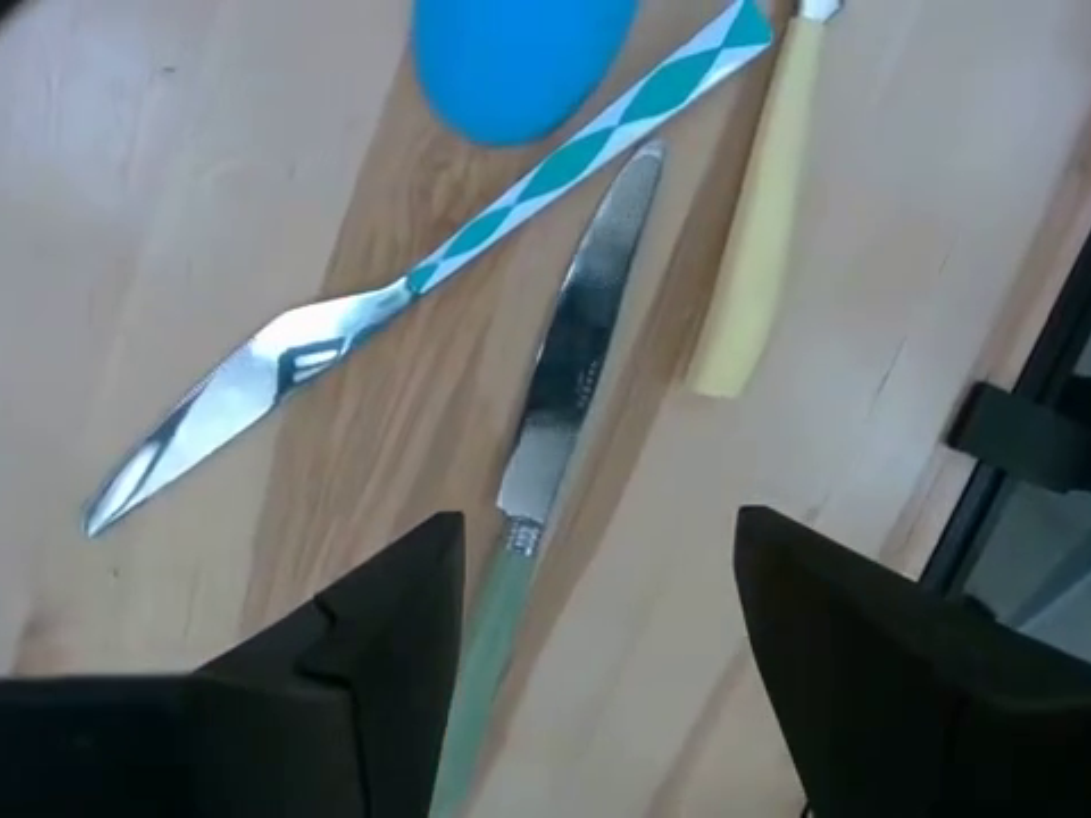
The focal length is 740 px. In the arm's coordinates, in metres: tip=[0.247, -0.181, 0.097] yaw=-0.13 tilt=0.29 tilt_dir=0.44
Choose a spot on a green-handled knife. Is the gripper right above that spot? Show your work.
Green-handled knife: pixel (551, 432)
Where the gripper would land: (483, 408)
Offset right in the picture ≈ 0.020 m
Offset up in the picture ≈ -0.008 m
Picture right, in the arm's axes = (cos(yaw), sin(yaw)) = (cos(-0.13), sin(-0.13)) = (0.992, -0.130)
Picture up, in the arm's axes = (-sin(yaw), cos(yaw)) = (0.130, 0.992)
Move = offset right · picture right + offset up · picture up = 0.020 · (0.992, -0.130) + (-0.008) · (0.130, 0.992) = (0.019, -0.011) m
Goal = tip + move = (0.247, -0.181) + (0.019, -0.011) = (0.266, -0.192) m
Distance to move = √(0.019² + (-0.011)²) = 0.022 m
Lined up (within 0.02 m)? 0.022 ≥ 0.02, so no
